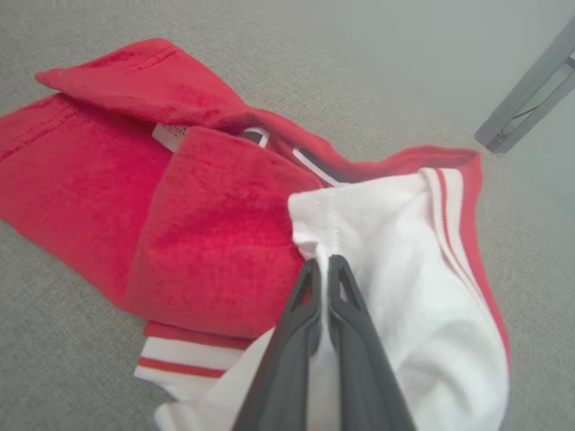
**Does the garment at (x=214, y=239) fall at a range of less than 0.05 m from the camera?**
Nope

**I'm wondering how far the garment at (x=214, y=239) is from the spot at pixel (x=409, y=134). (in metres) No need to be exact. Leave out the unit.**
0.22

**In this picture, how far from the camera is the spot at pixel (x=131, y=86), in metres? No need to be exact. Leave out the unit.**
0.19

